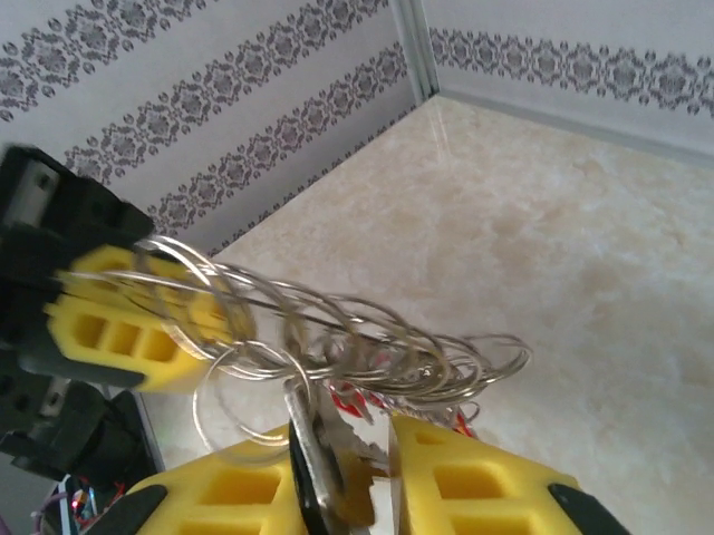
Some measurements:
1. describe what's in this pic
A robot's yellow gripper fingers hold a key attached to a tangle of metal rings above a beige marbled surface, with patterned white walls behind and another black and yellow robot part at left.
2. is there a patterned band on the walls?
Yes, dark ornate bands.
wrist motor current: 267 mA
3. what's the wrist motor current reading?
The wrist motor current is 267 mA.
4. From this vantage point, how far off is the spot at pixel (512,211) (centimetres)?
58.0 cm.
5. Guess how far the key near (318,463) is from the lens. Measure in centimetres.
7.1 cm.
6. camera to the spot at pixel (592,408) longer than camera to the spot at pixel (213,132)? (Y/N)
N.
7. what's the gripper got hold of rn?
A key on a bunch of metal rings.
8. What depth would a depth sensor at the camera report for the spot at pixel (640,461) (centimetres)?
35.0 cm.
